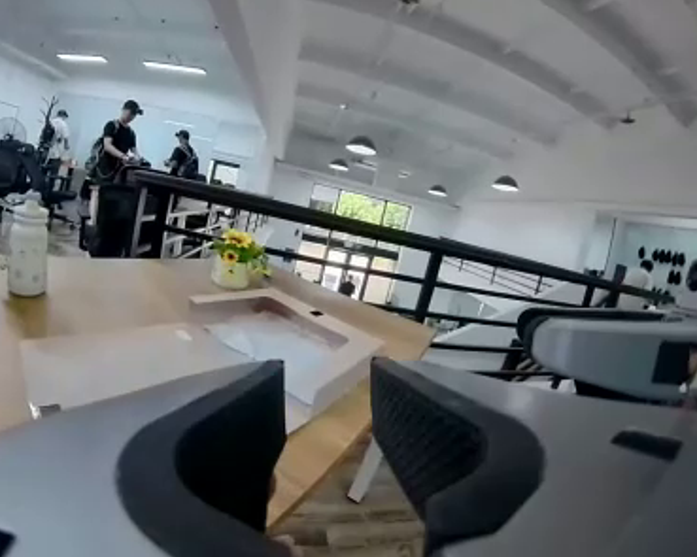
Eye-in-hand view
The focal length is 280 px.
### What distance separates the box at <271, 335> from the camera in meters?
0.57 meters

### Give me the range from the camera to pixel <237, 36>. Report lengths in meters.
1.52 meters

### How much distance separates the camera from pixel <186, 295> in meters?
0.64 meters

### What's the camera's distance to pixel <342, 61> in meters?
3.91 meters

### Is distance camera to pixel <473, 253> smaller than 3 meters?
Yes

